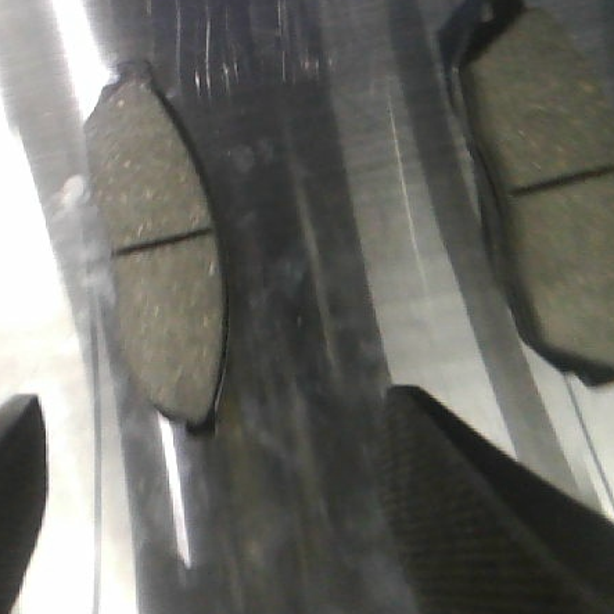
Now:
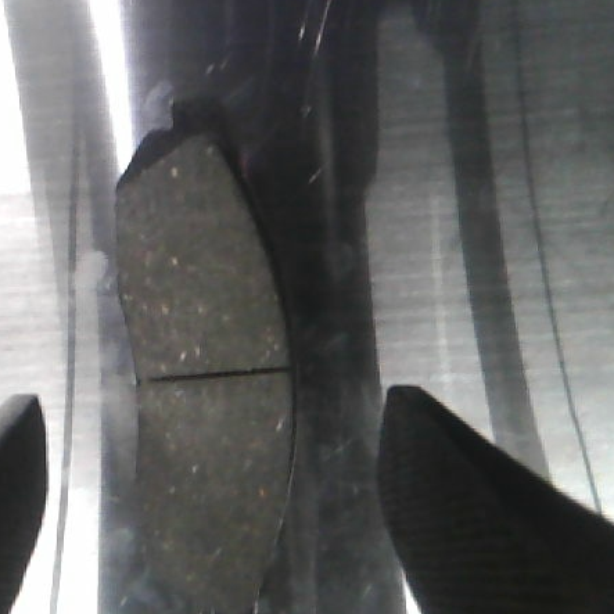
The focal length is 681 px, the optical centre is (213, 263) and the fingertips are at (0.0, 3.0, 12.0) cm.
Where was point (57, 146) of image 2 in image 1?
[40, 107]
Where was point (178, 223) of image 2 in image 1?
[127, 137]
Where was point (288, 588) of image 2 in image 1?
[240, 409]
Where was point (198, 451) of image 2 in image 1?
[158, 296]
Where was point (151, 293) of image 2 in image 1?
[114, 188]
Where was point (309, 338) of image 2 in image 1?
[231, 216]
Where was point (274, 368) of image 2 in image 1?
[203, 229]
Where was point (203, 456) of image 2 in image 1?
[161, 300]
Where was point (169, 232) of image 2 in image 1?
[122, 144]
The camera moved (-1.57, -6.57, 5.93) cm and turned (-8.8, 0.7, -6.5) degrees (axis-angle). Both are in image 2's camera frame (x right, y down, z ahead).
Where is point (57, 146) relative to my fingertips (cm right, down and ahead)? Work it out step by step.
Same point in image 1: (40, 107)
Lens distortion: small
With the camera's turn undone = (40, 107) rotated by (8.8, -0.7, 6.5) degrees = (48, -29)
Parallax in y = -29 − 146 = -175 px
Pixels from centre = -29 − 263 = -292 px
Depth = (focal length × move down − pixels from centre × move ahead) / parallax = (681 × (-6.57) − (-292) × 5.93) / (-175) = (-4474.17 − (-1731.56)) / (-175) = -2742.61 / (-175) = 15.7 cm
Right of the camera = (x − centre x) × depth / focal length = (57 − 213) × 15.7 / 681 = -3.6 cm
Down from the camera = (y − centre y) × depth / focal length = (146 − 263) × 15.7 / 681 = -2.7 cm
From the fingertips = (right, down, depth) − fingertips = (-3.6, -2.7, 15.7) − (0.0, 3.0, 12.0) = (-3.6, -5.7, 3.7) cm
Between the fingers? no
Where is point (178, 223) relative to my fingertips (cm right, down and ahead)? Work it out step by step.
Same point in image 1: (127, 137)
Lens distortion: small
With the camera's turn undone = (127, 137) rotated by (8.8, -0.7, 6.5) degrees = (136, 15)
Parallax in y = 15 − 223 = -208 px
Pixels from centre = 15 − 263 = -248 px
Depth = (focal length × move down − pixels from centre × move ahead) / parallax = (681 × (-6.57) − (-248) × 5.93) / (-208) = (-4474.17 − (-1470.64)) / (-208) = -3003.53 / (-208) = 14.4 cm
Right of the camera = (x − centre x) × depth / focal length = (178 − 213) × 14.4 / 681 = -0.7 cm
Down from the camera = (y − centre y) × depth / focal length = (223 − 263) × 14.4 / 681 = -0.8 cm
From the fingertips = (right, down, depth) − fingertips = (-0.7, -0.8, 14.4) − (0.0, 3.0, 12.0) = (-0.7, -3.8, 2.4) cm
Between the fingers? no
